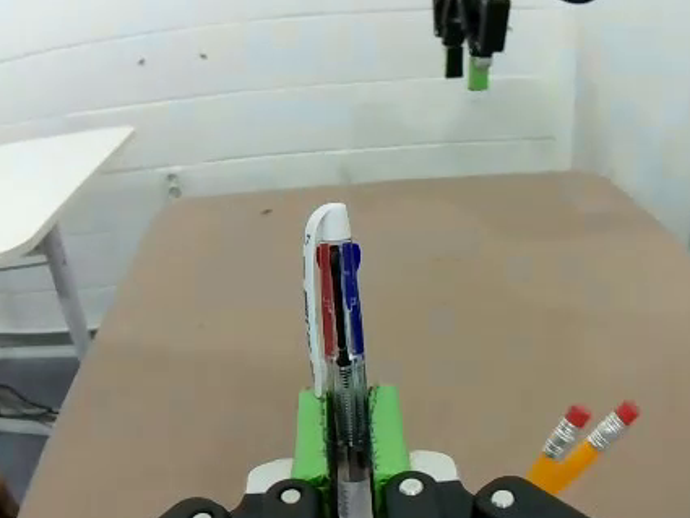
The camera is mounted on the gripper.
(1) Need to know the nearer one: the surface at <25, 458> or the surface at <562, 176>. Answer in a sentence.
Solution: The closer one is the surface at <562, 176>.
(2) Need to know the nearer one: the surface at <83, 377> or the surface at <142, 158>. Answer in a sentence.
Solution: The closer one is the surface at <83, 377>.
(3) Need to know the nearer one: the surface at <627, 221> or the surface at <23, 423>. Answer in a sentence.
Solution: The closer one is the surface at <627, 221>.
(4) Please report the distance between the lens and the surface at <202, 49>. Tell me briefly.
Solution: Maybe 1.52m.
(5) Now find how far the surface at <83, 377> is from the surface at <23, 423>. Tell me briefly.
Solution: Straight line: 1.53m.
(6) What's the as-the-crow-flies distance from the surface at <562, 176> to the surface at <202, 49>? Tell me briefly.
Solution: ~1.12m
